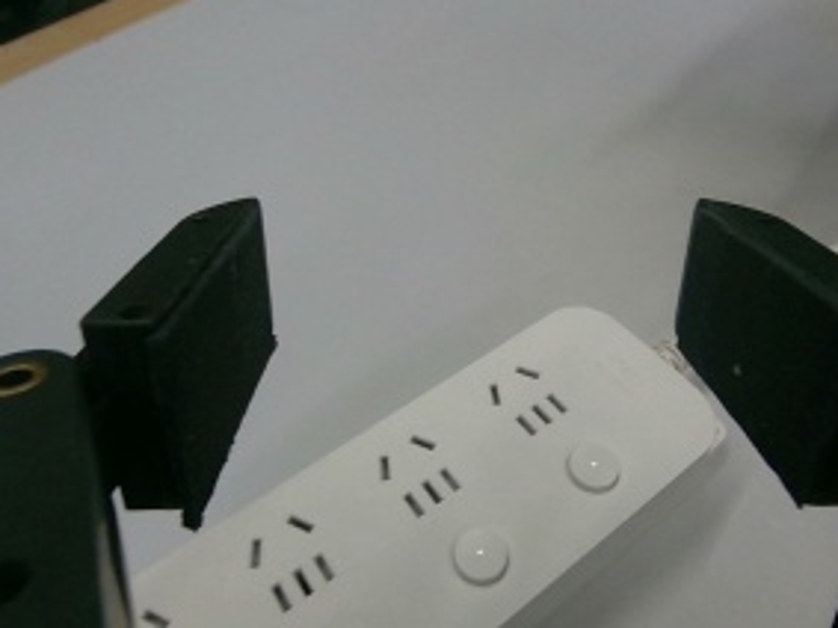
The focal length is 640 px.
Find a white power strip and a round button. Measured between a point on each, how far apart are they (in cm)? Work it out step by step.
White power strip: at (460, 513), depth ≈ 17.8 cm
Round button: at (481, 552), depth ≈ 17.0 cm
Offset across the image ≈ 0.9 cm
Depth offset = 17.8 − 17.0 = 0.8 cm
Distance = √(offset across the image² + depth offset²) = √(0.9² + 0.8²) = 1.2 cm
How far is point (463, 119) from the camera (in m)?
0.36
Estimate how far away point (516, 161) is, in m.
0.33
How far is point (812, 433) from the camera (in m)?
0.08
